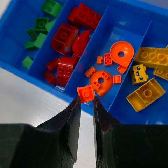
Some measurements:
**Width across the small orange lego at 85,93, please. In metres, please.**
0.016

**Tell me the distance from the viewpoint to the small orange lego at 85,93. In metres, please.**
0.146

